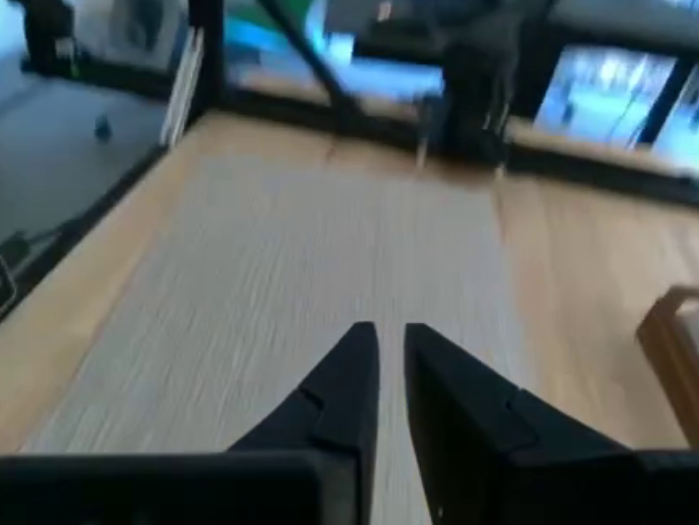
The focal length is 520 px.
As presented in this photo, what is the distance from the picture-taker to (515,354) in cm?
45.2

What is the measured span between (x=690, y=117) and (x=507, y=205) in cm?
362.2

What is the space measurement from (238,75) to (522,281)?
19.65 inches

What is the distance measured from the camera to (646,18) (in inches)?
38.35

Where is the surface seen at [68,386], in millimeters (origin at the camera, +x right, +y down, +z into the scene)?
(-200, 88, 372)

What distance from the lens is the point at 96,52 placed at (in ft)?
2.488

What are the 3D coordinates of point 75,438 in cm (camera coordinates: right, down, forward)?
(-18.0, 11.5, 34.3)

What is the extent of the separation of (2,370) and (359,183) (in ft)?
1.335

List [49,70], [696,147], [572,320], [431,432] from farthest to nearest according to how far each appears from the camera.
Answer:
[696,147]
[49,70]
[572,320]
[431,432]

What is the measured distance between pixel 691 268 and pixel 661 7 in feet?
2.507

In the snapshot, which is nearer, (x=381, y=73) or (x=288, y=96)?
(x=288, y=96)

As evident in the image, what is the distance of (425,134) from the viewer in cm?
71.0

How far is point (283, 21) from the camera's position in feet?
2.208

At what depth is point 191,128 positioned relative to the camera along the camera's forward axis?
2.268 ft

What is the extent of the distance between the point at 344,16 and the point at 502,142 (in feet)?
1.343

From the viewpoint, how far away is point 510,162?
0.717 m

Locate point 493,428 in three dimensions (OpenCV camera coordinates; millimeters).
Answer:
(17, 20, 63)

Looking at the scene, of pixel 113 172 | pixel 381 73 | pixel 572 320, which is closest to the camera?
pixel 572 320

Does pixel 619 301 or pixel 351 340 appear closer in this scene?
pixel 351 340

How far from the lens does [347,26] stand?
92.4 centimetres

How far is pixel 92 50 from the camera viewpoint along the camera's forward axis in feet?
2.471

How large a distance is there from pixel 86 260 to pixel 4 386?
14.0 centimetres

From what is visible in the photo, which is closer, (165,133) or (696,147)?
(165,133)
